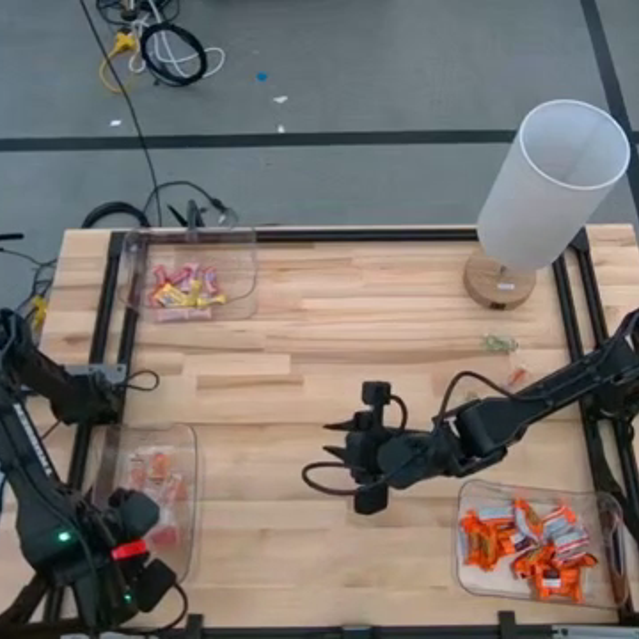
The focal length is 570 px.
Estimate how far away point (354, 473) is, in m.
0.733
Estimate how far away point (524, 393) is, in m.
0.694
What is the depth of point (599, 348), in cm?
66.2
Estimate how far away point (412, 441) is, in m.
0.672
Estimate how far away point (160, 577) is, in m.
0.756
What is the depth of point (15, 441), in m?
0.618
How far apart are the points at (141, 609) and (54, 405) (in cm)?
33.3
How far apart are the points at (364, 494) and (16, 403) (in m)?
0.446
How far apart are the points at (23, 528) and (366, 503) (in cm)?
41.4
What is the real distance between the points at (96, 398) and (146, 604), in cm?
32.6
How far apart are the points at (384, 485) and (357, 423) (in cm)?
9.7
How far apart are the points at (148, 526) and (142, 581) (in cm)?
6.9
